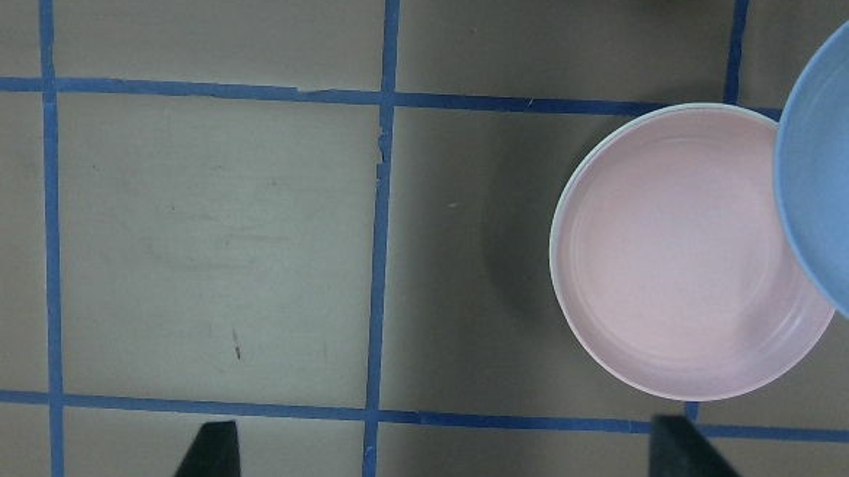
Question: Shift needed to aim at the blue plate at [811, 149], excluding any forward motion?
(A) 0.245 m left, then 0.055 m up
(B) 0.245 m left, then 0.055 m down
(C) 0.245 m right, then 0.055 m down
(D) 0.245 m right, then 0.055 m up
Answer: (D)

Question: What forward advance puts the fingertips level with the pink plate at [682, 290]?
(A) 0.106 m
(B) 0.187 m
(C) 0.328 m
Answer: (C)

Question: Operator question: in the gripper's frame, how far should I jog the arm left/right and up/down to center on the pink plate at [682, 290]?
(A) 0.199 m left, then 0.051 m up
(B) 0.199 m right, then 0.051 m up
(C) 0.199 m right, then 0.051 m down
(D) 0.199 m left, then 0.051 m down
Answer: (C)

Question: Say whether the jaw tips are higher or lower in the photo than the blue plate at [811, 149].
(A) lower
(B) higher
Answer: (A)

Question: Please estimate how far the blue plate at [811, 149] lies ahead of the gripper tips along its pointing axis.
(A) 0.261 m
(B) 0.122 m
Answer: (A)

